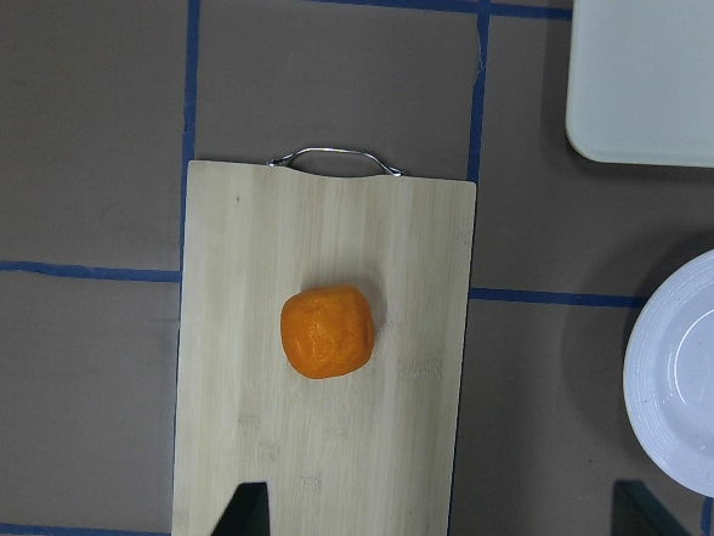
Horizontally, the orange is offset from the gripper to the left.
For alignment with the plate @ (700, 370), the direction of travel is right.
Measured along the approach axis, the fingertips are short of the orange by 25.5 cm.
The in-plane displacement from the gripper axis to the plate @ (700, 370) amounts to 25.9 cm right and 4.5 cm down.
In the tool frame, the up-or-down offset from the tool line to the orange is 0.3 cm up.
